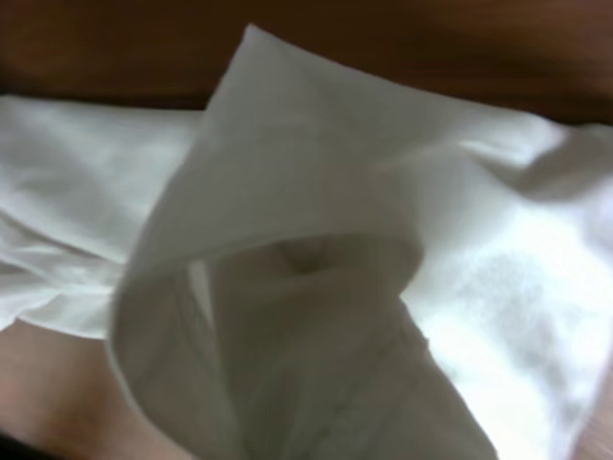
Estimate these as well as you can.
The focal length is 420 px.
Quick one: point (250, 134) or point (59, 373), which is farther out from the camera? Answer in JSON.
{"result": "point (59, 373)"}

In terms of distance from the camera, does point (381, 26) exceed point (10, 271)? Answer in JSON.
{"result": false}

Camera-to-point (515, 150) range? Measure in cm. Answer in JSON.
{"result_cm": 13.2}

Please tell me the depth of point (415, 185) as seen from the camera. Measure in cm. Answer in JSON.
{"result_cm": 14.7}

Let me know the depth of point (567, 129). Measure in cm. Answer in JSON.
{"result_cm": 12.9}

